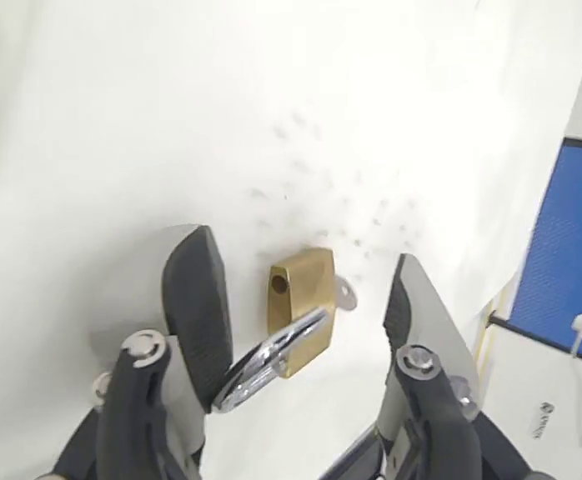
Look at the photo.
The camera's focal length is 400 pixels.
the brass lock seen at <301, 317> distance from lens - 14 centimetres
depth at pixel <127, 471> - 7 centimetres
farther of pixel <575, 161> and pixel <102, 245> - Pixel <575, 161>
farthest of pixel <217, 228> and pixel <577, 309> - Pixel <577, 309>
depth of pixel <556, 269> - 275 centimetres
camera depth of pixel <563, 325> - 279 centimetres
